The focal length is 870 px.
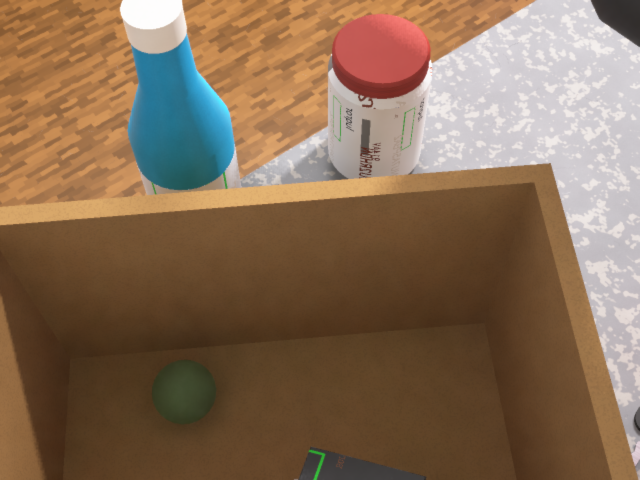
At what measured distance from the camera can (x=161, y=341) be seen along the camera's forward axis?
22.35 inches

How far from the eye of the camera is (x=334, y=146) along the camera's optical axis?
631 mm

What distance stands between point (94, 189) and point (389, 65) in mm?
1229

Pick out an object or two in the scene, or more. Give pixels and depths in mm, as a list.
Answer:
- ball (184, 392): 525 mm

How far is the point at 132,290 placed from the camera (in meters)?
0.505

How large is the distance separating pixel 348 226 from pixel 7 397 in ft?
0.648

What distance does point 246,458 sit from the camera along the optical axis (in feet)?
1.779

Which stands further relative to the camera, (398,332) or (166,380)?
(398,332)

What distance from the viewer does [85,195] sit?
5.522 ft

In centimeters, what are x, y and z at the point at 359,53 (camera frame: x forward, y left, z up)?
(56.6, -2.6, 12.1)

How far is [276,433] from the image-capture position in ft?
1.806

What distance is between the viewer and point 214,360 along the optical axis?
22.69 inches

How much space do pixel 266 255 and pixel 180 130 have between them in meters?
0.083

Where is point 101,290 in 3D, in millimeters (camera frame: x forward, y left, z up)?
(502, 126, -29)

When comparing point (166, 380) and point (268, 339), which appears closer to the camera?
point (166, 380)

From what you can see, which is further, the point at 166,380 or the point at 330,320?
the point at 330,320

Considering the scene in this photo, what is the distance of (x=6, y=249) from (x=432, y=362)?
0.277 metres

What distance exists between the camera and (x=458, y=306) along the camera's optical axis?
0.563 m
